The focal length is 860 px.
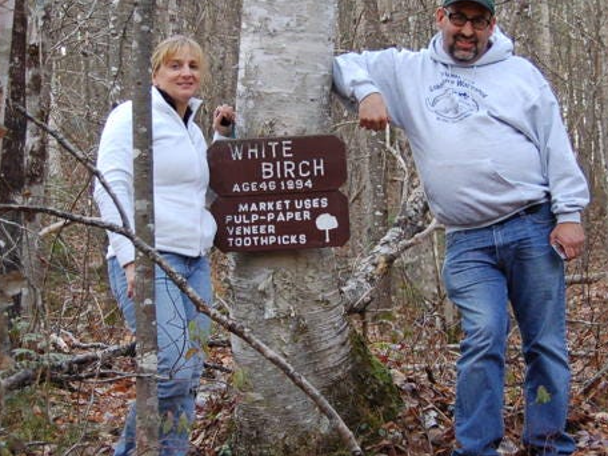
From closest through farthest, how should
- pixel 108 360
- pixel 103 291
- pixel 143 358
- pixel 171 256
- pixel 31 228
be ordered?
pixel 143 358 → pixel 171 256 → pixel 108 360 → pixel 31 228 → pixel 103 291

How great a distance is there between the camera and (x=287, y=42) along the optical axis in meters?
3.82

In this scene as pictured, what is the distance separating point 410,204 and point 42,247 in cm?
278

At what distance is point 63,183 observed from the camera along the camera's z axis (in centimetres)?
1067

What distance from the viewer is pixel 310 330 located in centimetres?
394

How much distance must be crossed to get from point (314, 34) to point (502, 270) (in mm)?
1369

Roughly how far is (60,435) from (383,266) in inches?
87.8

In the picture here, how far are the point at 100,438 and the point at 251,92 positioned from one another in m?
1.98

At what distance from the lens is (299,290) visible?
3914 mm

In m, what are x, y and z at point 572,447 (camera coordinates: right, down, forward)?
(1.21, 0.98, 3.89)

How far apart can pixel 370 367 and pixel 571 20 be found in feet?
62.8

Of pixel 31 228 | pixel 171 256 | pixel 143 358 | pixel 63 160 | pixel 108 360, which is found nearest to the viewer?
pixel 143 358

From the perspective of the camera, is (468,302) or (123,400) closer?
(468,302)

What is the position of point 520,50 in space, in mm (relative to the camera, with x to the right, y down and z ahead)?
(2105, -1731, 8358)

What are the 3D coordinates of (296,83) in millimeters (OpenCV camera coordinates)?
(-33, -651, 3850)

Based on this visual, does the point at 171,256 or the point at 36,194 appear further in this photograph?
the point at 36,194

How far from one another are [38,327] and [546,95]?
2.62m

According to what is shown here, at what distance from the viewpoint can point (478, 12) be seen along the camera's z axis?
12.8 feet

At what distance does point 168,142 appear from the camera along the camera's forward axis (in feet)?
12.2

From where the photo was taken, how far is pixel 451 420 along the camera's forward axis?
14.9 feet

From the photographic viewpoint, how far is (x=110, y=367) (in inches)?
190

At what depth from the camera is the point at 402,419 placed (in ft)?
14.2

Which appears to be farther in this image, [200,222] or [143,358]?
[200,222]
